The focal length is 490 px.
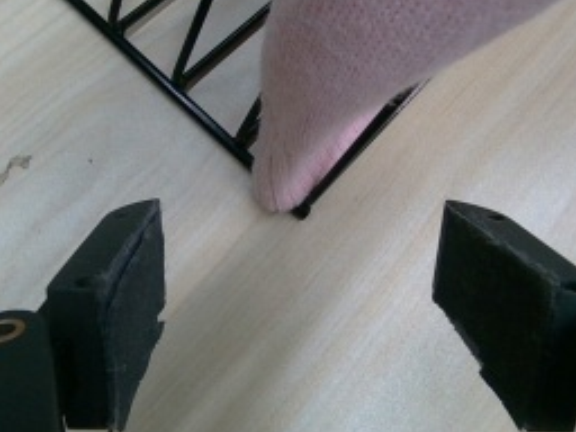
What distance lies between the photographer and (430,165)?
186 millimetres

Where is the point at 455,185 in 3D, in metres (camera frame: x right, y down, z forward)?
(0.062, -0.011, 0.185)

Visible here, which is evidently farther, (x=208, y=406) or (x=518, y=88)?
(x=518, y=88)

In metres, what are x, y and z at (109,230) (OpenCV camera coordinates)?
(-0.032, 0.003, 0.086)

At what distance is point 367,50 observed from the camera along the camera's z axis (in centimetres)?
9.1

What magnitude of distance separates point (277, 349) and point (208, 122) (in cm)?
8.1

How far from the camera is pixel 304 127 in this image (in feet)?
0.386

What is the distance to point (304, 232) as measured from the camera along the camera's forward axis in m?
0.171

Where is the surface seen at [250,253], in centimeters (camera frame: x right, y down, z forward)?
(-1.3, 1.3, 16.6)

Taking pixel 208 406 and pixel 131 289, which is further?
pixel 208 406

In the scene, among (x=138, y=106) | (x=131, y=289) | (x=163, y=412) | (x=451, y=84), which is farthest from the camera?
(x=451, y=84)

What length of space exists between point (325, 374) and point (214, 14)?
5.45 inches

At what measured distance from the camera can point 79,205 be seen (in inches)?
6.29

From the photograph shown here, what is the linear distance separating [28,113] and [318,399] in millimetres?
139

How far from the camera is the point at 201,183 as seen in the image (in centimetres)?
16.9

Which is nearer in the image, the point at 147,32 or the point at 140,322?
the point at 140,322

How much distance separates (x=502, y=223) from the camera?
0.093 m

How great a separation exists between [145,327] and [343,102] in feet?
0.200

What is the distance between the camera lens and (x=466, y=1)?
3.13 inches

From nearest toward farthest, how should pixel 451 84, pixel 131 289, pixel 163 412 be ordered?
1. pixel 131 289
2. pixel 163 412
3. pixel 451 84

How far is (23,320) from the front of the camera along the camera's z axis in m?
0.066

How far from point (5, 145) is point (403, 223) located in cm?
14.2
